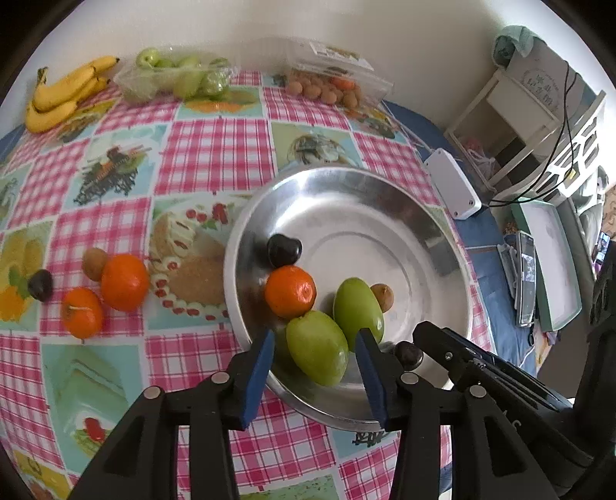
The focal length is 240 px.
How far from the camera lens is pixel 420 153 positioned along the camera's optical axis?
1.166ft

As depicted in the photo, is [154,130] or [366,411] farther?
[154,130]

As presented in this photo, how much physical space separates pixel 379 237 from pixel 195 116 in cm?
26.9

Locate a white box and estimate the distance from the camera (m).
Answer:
(454,189), 0.299 m

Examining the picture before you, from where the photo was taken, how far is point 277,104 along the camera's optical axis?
27.6 centimetres

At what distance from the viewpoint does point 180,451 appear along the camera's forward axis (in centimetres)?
11.0

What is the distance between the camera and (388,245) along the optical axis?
23.8 centimetres

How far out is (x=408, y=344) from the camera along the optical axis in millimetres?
185

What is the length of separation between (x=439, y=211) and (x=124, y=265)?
0.366 m

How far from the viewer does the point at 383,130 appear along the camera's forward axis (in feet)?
1.101

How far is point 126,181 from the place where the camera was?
170 mm

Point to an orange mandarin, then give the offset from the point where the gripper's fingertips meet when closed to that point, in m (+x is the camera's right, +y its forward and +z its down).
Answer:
[291, 291], offset (-0.013, 0.025, -0.021)

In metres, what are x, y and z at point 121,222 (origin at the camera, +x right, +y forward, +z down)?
(-0.169, 0.156, -0.042)

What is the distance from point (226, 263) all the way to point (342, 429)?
0.130 metres

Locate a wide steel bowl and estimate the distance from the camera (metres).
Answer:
(385,200), 0.240 metres

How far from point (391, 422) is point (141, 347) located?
0.165 meters

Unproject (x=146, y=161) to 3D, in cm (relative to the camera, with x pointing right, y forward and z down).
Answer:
(-17.4, 18.4, -11.5)

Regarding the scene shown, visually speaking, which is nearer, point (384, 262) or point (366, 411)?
point (366, 411)

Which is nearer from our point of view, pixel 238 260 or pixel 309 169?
pixel 238 260

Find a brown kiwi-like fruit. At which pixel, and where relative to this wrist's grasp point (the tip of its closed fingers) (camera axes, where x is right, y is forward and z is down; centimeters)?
(383, 296), offset (5.8, 5.6, -1.4)

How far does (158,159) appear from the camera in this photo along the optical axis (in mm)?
190
